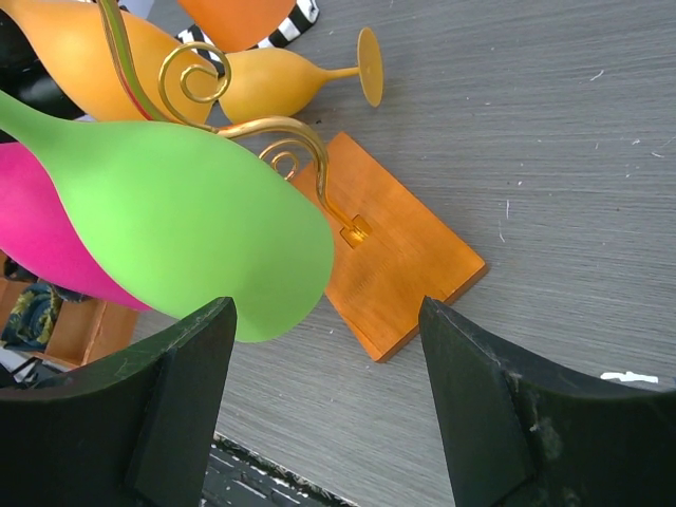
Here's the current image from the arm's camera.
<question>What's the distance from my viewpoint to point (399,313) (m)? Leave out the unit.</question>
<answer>0.342</answer>
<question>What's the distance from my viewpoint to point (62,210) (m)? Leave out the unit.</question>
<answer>0.187</answer>
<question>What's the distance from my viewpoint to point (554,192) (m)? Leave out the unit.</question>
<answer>0.334</answer>
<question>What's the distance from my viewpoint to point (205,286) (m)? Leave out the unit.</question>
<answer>0.152</answer>
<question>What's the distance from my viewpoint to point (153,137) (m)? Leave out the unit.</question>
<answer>0.138</answer>
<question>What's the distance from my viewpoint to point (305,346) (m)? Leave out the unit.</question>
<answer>0.397</answer>
